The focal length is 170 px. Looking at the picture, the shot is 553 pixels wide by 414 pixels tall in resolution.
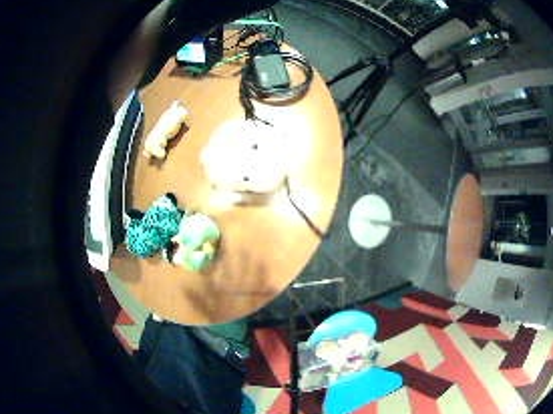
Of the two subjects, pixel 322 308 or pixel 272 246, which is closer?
pixel 272 246

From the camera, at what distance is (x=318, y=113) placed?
1.046 feet

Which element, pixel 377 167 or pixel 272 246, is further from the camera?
pixel 377 167

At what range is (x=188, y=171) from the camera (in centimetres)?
29.8

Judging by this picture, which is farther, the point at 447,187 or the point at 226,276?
the point at 447,187

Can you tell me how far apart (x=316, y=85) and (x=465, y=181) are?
31.49 inches

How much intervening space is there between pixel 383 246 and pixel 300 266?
1.67 m

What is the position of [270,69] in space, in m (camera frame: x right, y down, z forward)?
(-0.037, -0.282, 0.268)

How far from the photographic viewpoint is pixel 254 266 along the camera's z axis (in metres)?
0.31

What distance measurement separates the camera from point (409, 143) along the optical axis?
1.48 metres

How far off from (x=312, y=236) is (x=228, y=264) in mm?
179

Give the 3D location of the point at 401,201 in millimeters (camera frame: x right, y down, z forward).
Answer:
(1390, -42, 1482)

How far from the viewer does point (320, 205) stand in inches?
12.89

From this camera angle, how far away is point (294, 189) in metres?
0.32

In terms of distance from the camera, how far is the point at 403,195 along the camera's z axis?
1.48 metres

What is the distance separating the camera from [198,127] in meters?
0.30

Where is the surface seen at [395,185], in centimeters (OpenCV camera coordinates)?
(129.7, -23.0, 147.8)

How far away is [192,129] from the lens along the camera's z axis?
0.967ft

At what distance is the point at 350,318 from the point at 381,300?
1148 millimetres

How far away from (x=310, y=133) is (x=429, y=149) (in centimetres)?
246.8

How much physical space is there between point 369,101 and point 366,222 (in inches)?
52.40
